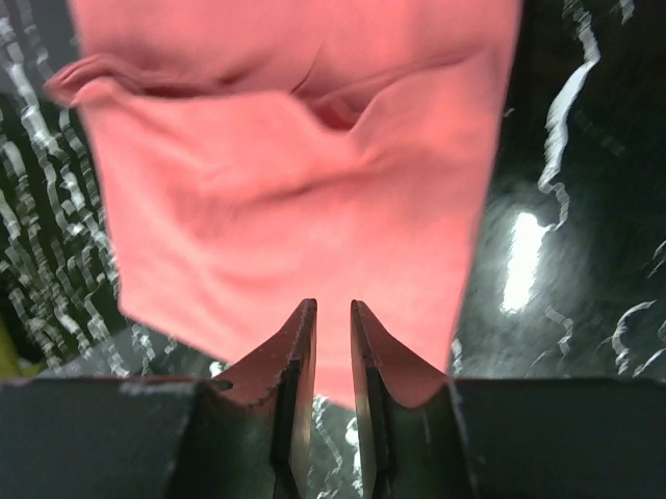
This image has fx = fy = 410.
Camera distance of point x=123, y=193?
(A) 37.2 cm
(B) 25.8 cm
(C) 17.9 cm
B

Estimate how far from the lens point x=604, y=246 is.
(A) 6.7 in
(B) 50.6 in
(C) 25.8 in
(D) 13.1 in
A

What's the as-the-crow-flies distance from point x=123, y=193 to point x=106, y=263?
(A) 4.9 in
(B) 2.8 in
A

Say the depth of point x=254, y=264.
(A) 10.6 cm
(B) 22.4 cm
B

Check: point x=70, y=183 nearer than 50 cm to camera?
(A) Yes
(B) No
A

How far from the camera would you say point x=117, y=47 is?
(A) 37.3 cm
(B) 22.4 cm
B

